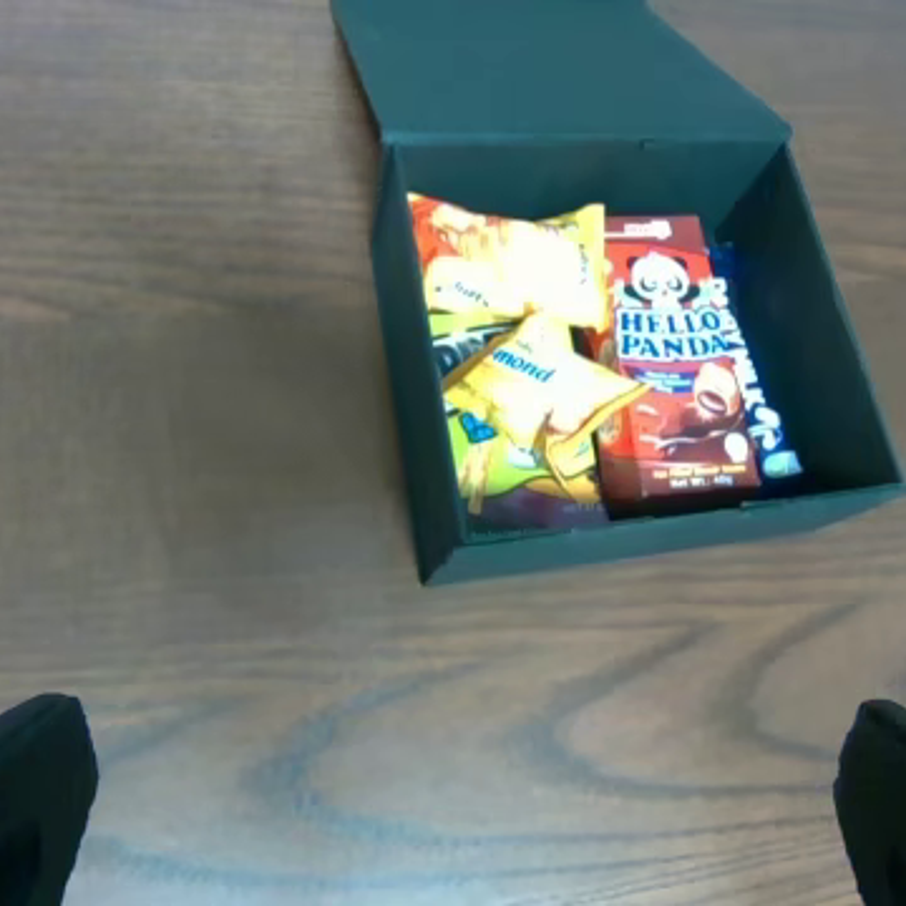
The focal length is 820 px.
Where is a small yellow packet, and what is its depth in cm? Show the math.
Pixel: (539, 391)
Edges: (486, 349), (594, 427)
Span in pixels = √((594 - 486)² + (427 - 349)²) = 133 px
Actual span ≈ 5.6 cm
Depth = focal length × actual span / span in pixels = 820 × 5.6 / 133 = 34.5 cm
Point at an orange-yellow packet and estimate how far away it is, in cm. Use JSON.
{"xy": [507, 265], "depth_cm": 36.0}
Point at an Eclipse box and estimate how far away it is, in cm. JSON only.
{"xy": [549, 104], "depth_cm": 39.0}
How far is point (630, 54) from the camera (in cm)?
45.0
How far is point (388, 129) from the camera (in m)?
0.351
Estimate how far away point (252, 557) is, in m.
0.361
